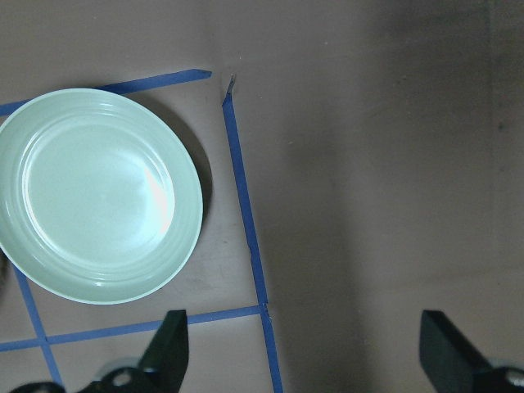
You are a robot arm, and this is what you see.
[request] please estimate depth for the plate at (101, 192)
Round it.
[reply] 36 centimeters.
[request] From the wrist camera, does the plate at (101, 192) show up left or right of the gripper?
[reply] Left.
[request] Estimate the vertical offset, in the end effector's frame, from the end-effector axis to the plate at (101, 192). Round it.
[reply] 4 centimeters up.
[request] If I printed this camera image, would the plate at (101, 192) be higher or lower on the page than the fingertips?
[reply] Higher.
